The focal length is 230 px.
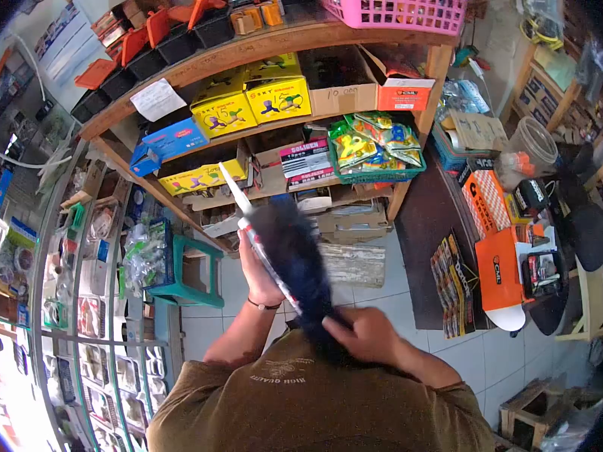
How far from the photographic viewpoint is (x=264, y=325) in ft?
1.117

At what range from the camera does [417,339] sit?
1168 millimetres

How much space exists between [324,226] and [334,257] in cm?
17.3

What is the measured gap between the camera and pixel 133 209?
3.908 feet

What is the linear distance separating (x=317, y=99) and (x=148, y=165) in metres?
0.554

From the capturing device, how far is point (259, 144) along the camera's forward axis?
0.816 meters

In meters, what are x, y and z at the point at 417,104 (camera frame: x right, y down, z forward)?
(0.331, -0.344, 0.530)

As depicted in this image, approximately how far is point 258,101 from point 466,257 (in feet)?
2.503

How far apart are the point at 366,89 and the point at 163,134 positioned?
564 millimetres

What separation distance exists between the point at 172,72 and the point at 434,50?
1.998 feet

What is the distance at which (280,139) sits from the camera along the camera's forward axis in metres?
0.881

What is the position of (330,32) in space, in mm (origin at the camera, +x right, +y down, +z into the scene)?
(60, -382, 335)

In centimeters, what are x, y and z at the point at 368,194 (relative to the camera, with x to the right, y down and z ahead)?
(31.6, -14.9, 106.2)

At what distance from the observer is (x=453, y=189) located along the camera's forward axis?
63.0 centimetres

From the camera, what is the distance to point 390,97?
51.6 cm

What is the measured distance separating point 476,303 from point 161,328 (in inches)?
60.88

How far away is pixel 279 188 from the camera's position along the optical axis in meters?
0.830

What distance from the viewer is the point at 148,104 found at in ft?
1.312
